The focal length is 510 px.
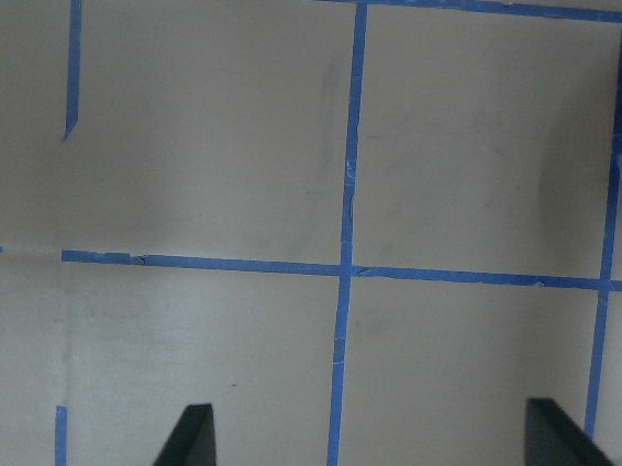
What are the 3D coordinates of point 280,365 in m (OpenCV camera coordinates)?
(-0.027, 0.120, 0.462)

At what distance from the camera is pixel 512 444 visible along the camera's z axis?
1.535ft

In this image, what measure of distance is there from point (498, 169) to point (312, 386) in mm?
257

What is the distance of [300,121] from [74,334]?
0.903ft

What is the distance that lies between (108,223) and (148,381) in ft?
0.478

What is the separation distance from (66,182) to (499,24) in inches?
15.78

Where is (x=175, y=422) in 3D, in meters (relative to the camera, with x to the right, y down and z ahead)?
(-0.122, 0.171, 0.467)

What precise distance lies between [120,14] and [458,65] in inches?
11.57

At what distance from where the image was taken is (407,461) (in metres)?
0.470

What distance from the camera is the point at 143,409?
1.530ft

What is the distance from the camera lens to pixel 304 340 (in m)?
0.460

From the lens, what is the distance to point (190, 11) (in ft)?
1.427

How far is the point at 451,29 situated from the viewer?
0.434 meters

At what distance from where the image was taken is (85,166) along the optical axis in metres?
0.447

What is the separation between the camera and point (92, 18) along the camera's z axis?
0.436 m

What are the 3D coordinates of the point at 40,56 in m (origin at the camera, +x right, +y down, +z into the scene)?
(-0.231, -0.151, 0.439)

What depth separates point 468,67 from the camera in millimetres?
437

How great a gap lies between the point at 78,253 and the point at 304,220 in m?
0.200
